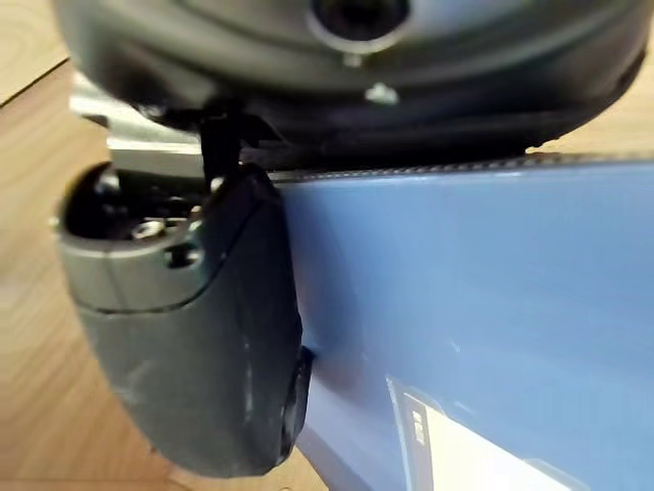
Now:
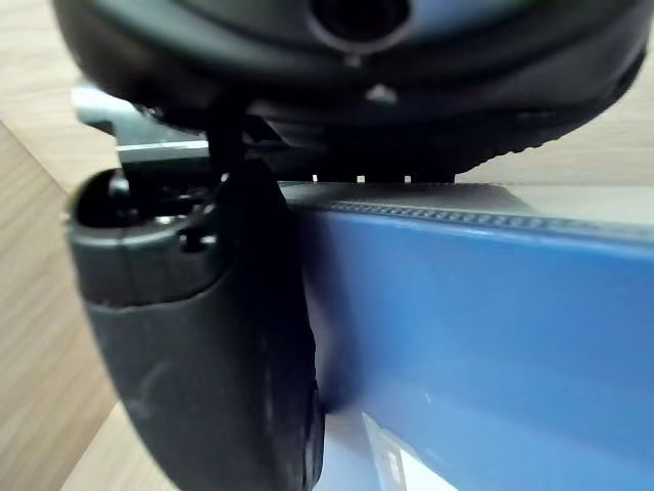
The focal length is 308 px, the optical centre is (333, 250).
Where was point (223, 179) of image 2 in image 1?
on the gripper
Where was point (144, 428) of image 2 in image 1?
on the gripper
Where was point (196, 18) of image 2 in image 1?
on the gripper
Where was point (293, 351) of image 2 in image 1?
on the gripper
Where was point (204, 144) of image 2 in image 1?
moved
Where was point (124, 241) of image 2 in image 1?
moved
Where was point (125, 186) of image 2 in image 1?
on the gripper
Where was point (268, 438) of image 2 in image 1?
on the gripper
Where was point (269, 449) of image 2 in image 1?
on the gripper
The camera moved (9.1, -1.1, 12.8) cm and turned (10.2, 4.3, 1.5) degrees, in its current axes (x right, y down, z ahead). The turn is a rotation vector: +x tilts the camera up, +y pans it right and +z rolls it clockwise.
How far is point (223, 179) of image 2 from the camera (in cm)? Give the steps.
Same point in image 1: it moves with the camera, so can't triangulate
Depth by eye ≈ 5.1 cm
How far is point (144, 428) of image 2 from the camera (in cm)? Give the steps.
Same point in image 1: it moves with the camera, so can't triangulate
Depth by eye ≈ 5.9 cm
